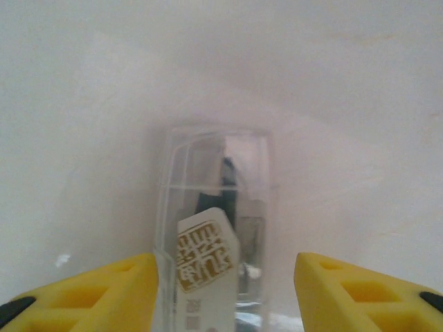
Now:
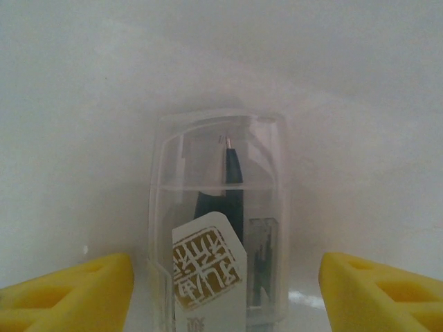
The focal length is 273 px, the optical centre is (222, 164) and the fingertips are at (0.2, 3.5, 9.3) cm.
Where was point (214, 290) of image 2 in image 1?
[211, 274]
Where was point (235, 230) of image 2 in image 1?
[231, 223]
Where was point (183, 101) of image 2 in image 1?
[190, 116]
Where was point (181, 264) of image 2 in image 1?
[184, 251]
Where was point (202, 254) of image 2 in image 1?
[202, 243]
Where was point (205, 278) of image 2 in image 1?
[203, 264]
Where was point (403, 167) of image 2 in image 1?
[369, 180]
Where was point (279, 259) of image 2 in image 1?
[264, 254]
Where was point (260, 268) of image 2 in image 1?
[248, 260]
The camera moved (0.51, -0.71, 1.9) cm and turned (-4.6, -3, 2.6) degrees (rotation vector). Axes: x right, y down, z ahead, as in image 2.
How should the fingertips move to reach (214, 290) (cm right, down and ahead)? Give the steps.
In image 1: (211, 274)
Lens distortion: small
Without the rotation = (211, 274) rotated by (4.6, 3, -2.6) degrees = (230, 249)
Shift in y = 249 − 290 = -41 px
Pixels from centre = 249 − 164 = 85 px
Depth = (focal length × move down − pixels from centre × move ahead) / shift = (273 × (-0.71) − 85 × 1.9) / (-41) = (-193.83 − 161.5) / (-41) = -355.33 / (-41) = 8.7 cm
Right of the camera = (x − centre x) × depth / focal length = (214 − 222) × 8.7 / 273 = -0.3 cm
Down from the camera = (y − centre y) × depth / focal length = (290 − 164) × 8.7 / 273 = 4.0 cm
Offset = (right, down, depth) − fingertips = (-0.3, 4.0, 8.7) − (0.2, 3.5, 9.3) = (-0.5, 0.5, -0.6) cm
If I closed now, would that point be between the fingertips? yes
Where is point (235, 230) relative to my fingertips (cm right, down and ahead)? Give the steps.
In image 1: (231, 223)
Lens distortion: small
Without the rotation = (231, 223) rotated by (4.6, 3, -2.6) degrees = (247, 200)
Shift in y = 200 − 230 = -30 px
Pixels from centre = 200 − 164 = 36 px
Depth = (focal length × move down − pixels from centre × move ahead) / shift = (273 × (-0.71) − 36 × 1.9) / (-30) = (-193.83 − 68.4) / (-30) = -262.23 / (-30) = 8.7 cm
Right of the camera = (x − centre x) × depth / focal length = (235 − 222) × 8.7 / 273 = 0.4 cm
Down from the camera = (y − centre y) × depth / focal length = (230 − 164) × 8.7 / 273 = 2.1 cm
Offset = (right, down, depth) − fingertips = (0.4, 2.1, 8.7) − (0.2, 3.5, 9.3) = (0.2, -1.4, -0.6) cm
If I closed now, would that point be between the fingertips? maybe
